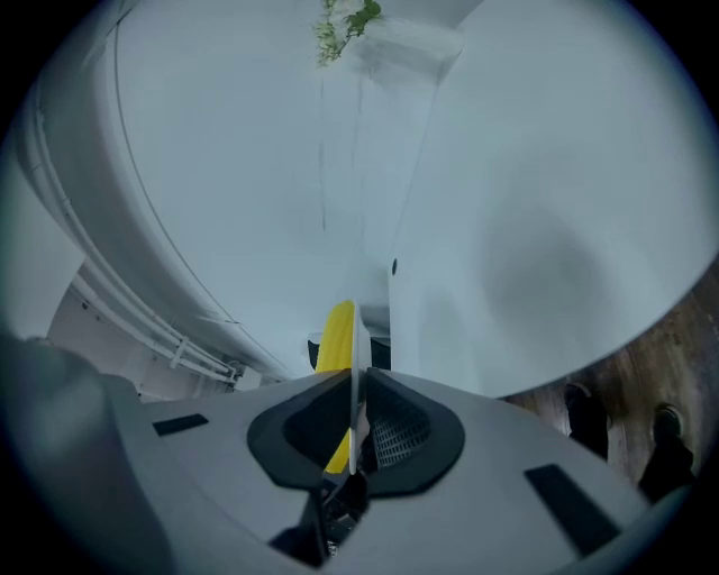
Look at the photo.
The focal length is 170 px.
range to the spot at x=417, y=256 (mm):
416
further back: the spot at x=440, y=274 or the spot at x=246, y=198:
spot at x=246, y=198
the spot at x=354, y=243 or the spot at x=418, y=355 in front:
spot at x=418, y=355
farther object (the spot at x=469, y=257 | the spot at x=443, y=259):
spot at x=443, y=259
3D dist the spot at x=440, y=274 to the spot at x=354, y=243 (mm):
497
